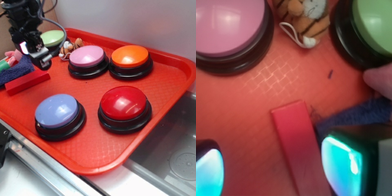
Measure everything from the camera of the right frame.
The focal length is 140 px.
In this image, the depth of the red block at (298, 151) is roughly 11 centimetres.
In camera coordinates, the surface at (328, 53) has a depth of 14 centimetres.
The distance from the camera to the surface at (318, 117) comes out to 13 centimetres.
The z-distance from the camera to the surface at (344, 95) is 14 centimetres.
